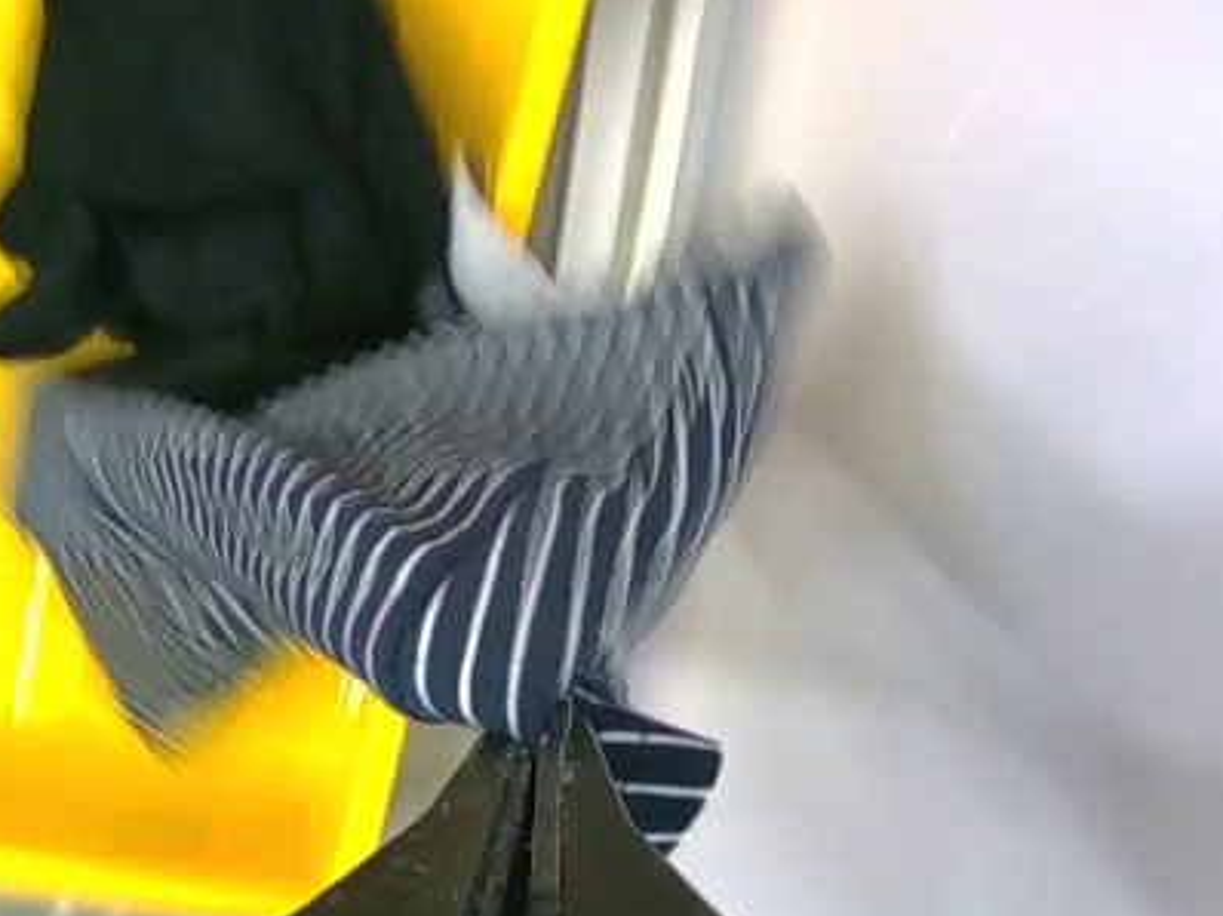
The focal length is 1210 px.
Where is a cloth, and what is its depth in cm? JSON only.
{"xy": [225, 204], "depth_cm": 32.3}
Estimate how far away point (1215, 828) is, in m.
0.207
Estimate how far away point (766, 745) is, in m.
0.377
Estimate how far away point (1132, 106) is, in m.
0.238
